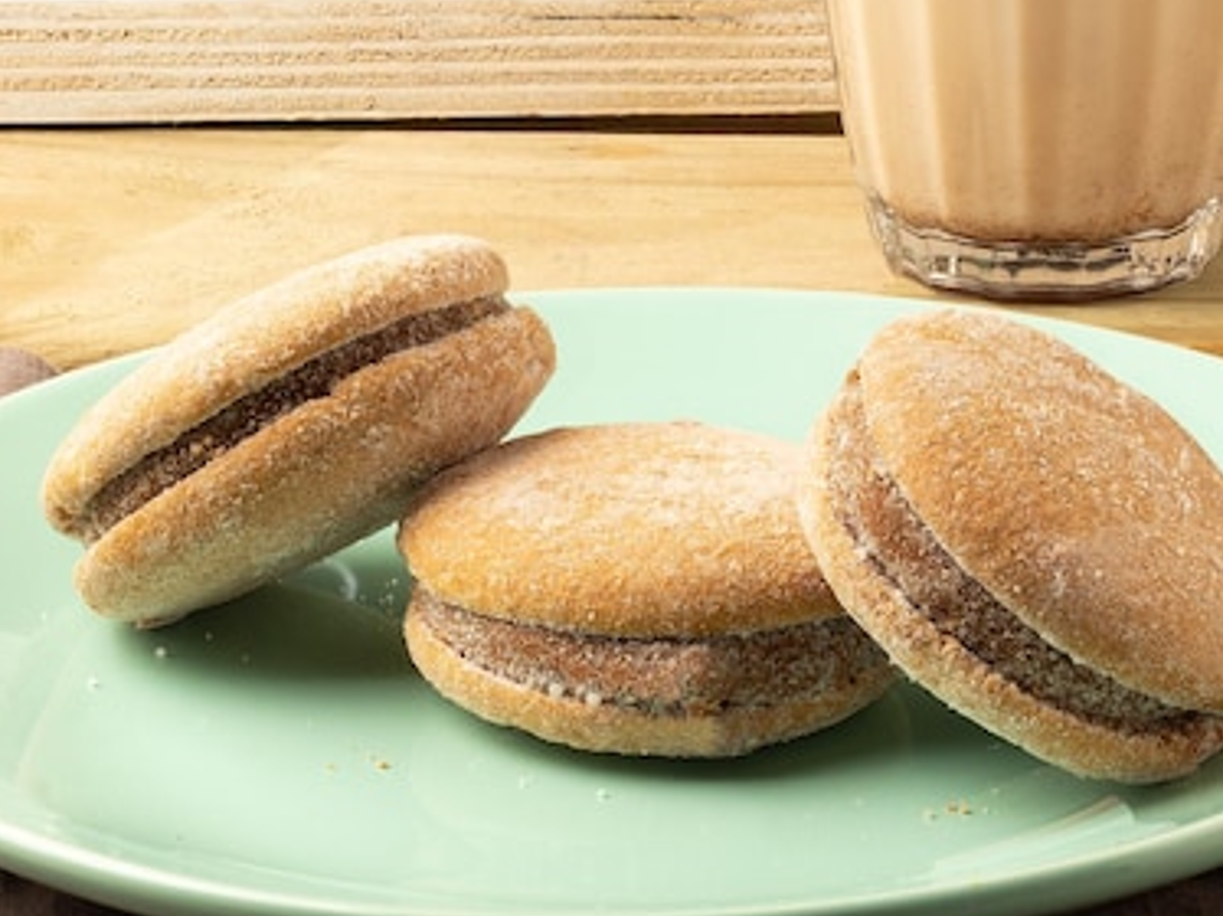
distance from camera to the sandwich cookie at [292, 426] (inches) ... 24.2
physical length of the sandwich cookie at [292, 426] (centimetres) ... 6.3
